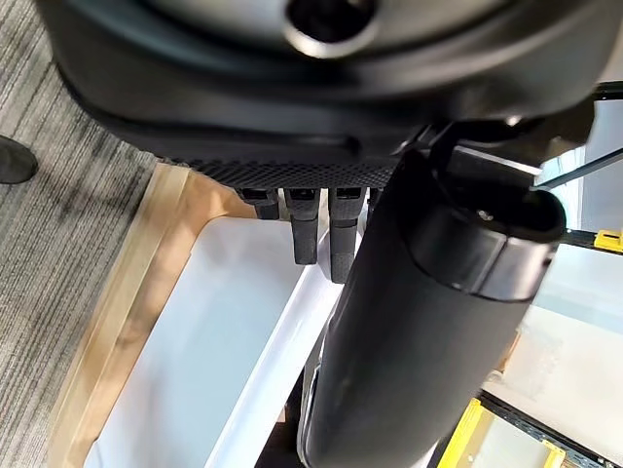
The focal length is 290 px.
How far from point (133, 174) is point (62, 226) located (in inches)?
5.13

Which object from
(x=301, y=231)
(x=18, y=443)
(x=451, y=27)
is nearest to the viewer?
(x=451, y=27)

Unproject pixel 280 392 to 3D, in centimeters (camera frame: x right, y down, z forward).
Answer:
(-3.3, 10.1, 20.8)

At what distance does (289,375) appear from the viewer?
209mm

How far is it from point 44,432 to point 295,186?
0.73 m

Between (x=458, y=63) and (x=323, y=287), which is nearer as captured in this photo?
(x=458, y=63)

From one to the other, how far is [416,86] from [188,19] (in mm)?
33

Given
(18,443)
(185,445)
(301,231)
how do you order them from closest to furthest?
1. (301,231)
2. (185,445)
3. (18,443)

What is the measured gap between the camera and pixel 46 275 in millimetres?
452

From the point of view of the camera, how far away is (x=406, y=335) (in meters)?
0.06

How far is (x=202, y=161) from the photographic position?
0.222ft

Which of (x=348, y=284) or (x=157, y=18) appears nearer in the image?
(x=157, y=18)

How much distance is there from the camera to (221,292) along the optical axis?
31.3 cm

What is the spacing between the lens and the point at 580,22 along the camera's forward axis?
0.03 meters

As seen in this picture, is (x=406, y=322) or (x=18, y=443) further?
(x=18, y=443)

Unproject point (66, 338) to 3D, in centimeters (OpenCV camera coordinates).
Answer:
(-43.7, 15.0, 48.9)

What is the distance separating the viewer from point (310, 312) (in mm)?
213

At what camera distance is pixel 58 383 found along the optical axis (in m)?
0.50

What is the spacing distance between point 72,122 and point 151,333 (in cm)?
33.2

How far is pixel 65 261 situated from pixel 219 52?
0.58m

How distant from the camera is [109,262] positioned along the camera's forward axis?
0.50 metres

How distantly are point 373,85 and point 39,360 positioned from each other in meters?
0.68

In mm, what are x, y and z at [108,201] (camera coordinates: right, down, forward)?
(-358, -77, 479)
